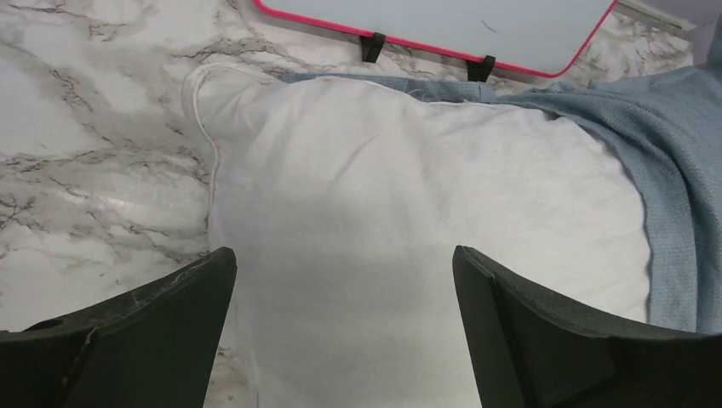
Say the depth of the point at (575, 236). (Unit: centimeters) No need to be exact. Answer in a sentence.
The distance from the camera to the point at (575, 236) is 22cm.
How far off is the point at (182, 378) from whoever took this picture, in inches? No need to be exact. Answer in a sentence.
The z-distance from the camera to the point at (182, 378) is 4in.
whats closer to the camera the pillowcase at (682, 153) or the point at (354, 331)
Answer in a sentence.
Of the pillowcase at (682, 153) and the point at (354, 331), nearest the camera position is the point at (354, 331).
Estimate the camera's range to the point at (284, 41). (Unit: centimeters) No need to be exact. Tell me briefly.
The depth of the point at (284, 41) is 38cm.
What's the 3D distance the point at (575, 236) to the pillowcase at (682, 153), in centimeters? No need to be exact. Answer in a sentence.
The segment joining the point at (575, 236) and the pillowcase at (682, 153) has a length of 12cm.
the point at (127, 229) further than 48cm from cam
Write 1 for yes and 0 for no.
0
